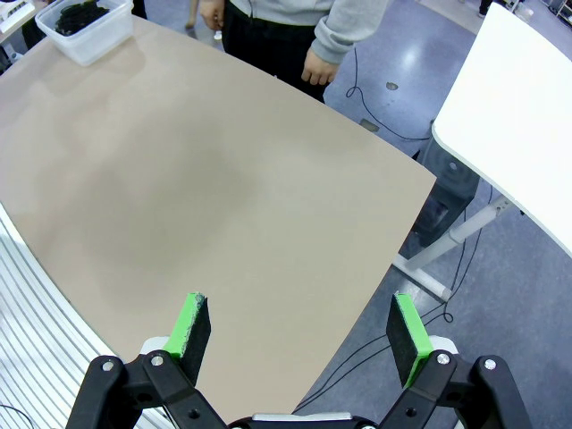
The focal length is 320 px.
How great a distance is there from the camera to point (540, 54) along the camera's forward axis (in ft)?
2.953

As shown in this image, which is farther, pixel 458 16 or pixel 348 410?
pixel 458 16

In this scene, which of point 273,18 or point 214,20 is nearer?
point 273,18

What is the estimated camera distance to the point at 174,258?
19.35 inches

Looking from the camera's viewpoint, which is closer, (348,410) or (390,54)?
(348,410)

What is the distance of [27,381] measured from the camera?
0.491 m

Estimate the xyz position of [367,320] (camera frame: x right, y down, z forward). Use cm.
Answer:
(36.8, 44.8, 139.2)

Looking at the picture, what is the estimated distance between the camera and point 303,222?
0.532m

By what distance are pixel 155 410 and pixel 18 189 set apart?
1.718ft

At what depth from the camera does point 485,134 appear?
662mm

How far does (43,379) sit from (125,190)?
467 millimetres

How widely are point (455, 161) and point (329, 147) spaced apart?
0.868m

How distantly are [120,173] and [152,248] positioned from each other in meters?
0.168

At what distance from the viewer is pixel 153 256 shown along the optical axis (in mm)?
490

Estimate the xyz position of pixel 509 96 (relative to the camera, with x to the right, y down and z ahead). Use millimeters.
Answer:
(656, -366, 740)

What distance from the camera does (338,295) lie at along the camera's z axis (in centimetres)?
49.0

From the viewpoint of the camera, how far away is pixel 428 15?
2.417m
